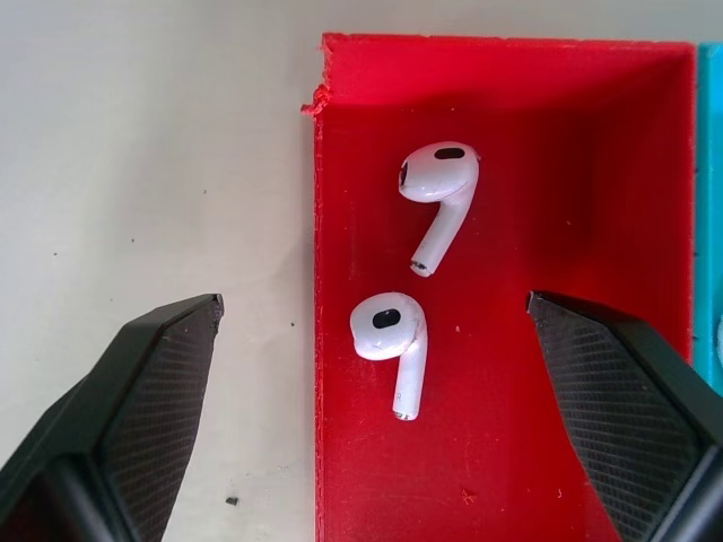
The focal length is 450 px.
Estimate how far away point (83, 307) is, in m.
0.125
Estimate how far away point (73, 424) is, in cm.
5.8
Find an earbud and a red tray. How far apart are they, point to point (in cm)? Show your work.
Earbud: at (388, 322), depth ≈ 11.4 cm
Red tray: at (550, 104), depth ≈ 11.3 cm
Offset across the image ≈ 6.9 cm
Depth offset = 11.4 - 11.3 = 0.1 cm
Distance = √(offset across the image² + depth offset²) = √(6.9² + 0.1²) = 6.9 cm
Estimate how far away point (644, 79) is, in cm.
9.8
